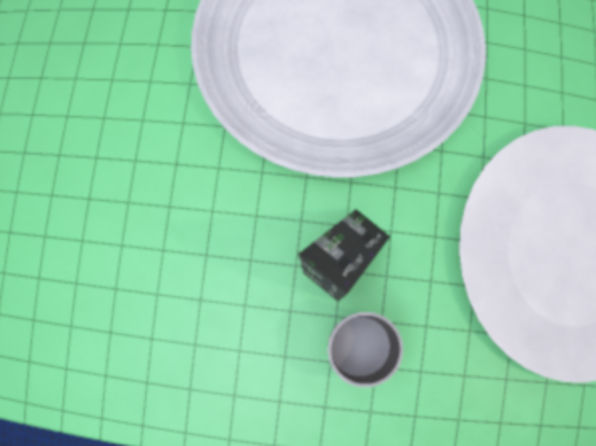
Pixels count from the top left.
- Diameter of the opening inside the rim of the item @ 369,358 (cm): 5.4
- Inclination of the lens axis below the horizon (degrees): 80
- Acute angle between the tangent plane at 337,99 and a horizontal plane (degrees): 0
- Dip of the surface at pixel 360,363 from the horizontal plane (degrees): 0
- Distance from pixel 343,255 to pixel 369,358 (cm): 13.2
